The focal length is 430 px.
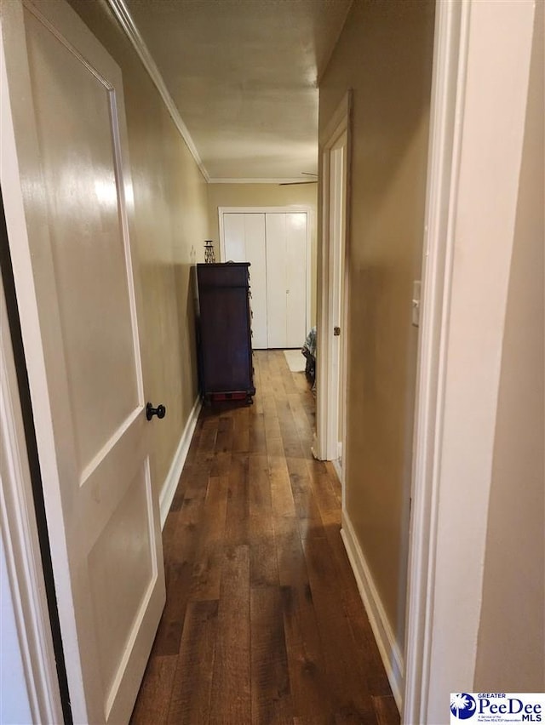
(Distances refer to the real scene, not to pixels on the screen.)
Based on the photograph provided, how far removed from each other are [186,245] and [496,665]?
360 centimetres

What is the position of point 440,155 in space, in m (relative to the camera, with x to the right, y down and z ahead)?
(0.30, -0.37, 0.76)

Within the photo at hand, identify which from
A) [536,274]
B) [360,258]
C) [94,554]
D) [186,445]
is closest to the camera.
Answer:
[536,274]

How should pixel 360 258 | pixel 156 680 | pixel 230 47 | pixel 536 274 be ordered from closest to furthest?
1. pixel 536 274
2. pixel 156 680
3. pixel 360 258
4. pixel 230 47

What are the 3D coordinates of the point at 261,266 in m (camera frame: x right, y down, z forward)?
(-0.18, -1.47, 6.56)

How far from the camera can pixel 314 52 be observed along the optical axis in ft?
7.36

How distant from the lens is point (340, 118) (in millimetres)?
2078

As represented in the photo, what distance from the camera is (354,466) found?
198 cm

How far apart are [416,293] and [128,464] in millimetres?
985

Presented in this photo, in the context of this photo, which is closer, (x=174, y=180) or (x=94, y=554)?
(x=94, y=554)

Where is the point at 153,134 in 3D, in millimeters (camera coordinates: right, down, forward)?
(-700, -1342, 2516)

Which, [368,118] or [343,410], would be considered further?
[343,410]

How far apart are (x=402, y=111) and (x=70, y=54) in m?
0.89

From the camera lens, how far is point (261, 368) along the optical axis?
18.7 ft

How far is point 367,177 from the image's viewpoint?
5.41ft

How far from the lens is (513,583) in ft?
2.61

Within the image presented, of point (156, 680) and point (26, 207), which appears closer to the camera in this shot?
point (26, 207)

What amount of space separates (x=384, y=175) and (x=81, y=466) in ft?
4.20

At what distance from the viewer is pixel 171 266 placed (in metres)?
3.03

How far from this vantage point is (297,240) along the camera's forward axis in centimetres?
654

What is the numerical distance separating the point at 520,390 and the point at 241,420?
3.23 metres

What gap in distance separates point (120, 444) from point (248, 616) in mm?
959

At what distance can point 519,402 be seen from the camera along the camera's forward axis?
0.76 meters
